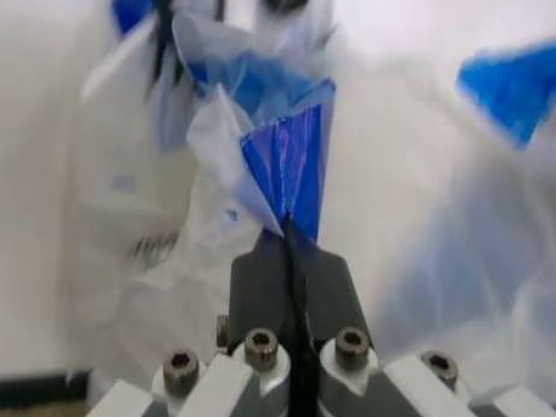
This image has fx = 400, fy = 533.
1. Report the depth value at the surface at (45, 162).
Close to 35 centimetres.
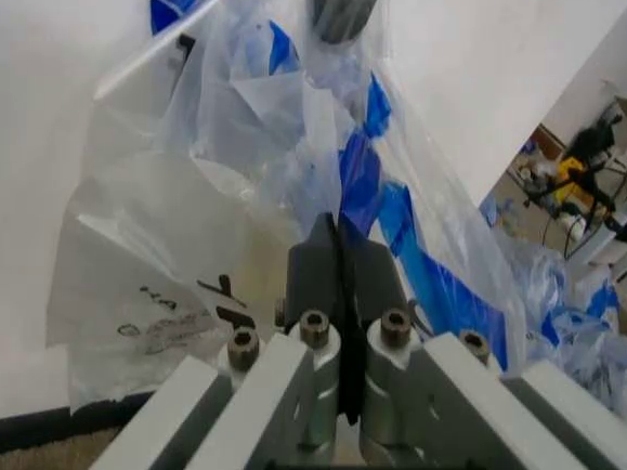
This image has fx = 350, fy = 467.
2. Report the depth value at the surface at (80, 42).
Close to 23 centimetres.
